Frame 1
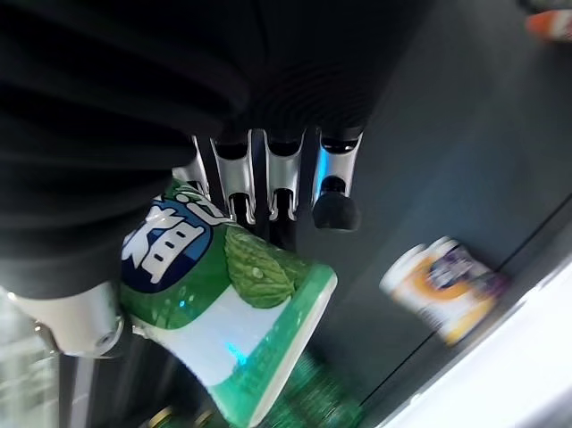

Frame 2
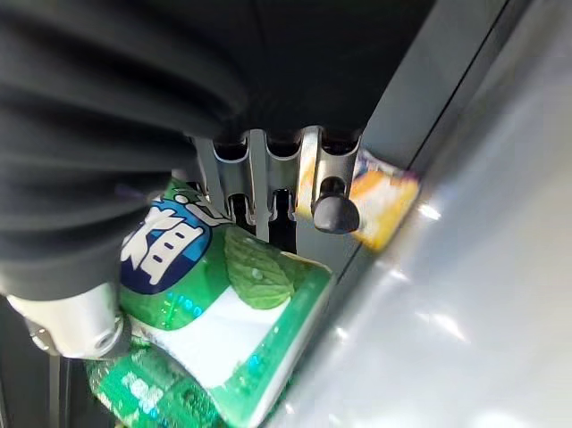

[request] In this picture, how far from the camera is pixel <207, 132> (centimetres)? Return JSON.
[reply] {"answer_cm": 7.2}
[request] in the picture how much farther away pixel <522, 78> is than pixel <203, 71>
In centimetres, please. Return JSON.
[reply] {"answer_cm": 14.4}
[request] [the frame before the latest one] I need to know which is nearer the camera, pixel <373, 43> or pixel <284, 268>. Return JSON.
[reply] {"answer": "pixel <373, 43>"}
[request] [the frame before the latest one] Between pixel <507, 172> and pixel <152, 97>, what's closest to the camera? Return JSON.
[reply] {"answer": "pixel <152, 97>"}
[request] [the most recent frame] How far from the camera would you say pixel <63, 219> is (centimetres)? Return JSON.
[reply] {"answer_cm": 5.4}
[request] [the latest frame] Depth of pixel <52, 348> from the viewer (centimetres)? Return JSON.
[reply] {"answer_cm": 8.1}
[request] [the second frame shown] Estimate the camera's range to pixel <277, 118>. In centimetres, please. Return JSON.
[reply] {"answer_cm": 7.9}
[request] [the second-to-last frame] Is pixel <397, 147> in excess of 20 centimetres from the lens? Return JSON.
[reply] {"answer": true}
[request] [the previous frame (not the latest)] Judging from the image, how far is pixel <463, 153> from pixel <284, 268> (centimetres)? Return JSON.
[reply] {"answer_cm": 35.1}
